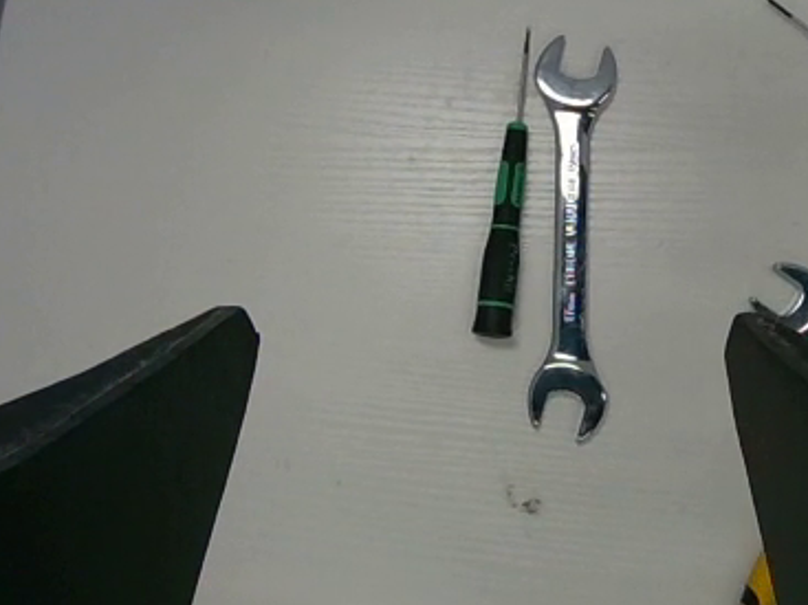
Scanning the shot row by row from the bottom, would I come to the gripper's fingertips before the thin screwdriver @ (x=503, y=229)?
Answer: Yes.
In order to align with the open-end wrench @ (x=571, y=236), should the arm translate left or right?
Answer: Right.
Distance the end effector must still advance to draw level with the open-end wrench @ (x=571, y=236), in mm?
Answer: 161 millimetres.
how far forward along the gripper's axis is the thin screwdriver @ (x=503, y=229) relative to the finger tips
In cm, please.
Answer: 16.1 centimetres.
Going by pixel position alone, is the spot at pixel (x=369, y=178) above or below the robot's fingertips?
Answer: Above.
